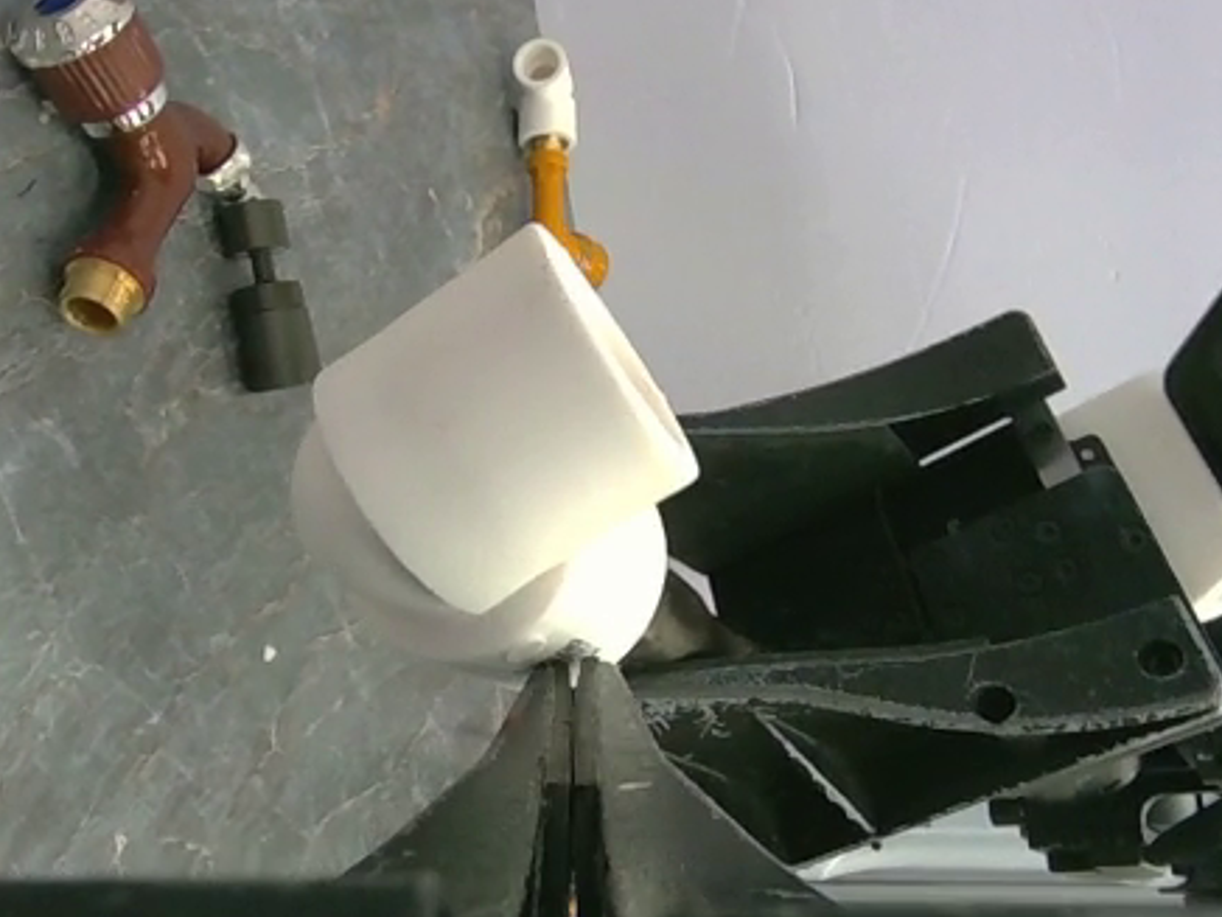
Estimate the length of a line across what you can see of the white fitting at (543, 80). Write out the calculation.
Actual span ≈ 6.1 cm
Endpoints: (539, 37), (548, 135)
Apparent span = √((548 − 539)² + (135 − 37)²) = 98 px
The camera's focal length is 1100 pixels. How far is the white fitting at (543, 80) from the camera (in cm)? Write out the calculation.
Depth = focal length × actual span ÷ apparent span = 1100 × 6.1 ÷ 98 = 68.5 cm
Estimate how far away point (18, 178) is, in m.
0.33
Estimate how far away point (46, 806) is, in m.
0.32
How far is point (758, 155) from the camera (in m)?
0.79
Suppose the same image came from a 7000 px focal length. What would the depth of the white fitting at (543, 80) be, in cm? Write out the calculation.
Depth = focal length × actual span ÷ apparent span = 7000 × 6.1 ÷ 98 = 435.7 cm
